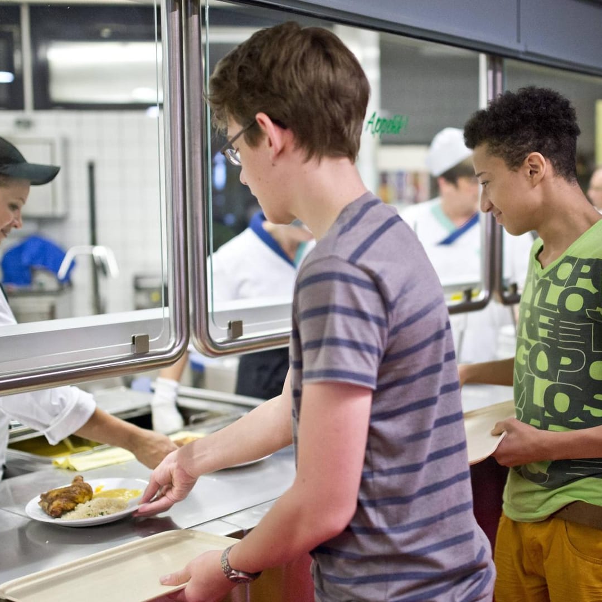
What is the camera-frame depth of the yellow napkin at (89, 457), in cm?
200.2
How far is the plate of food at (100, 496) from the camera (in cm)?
156.9
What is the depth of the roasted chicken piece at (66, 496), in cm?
157.8
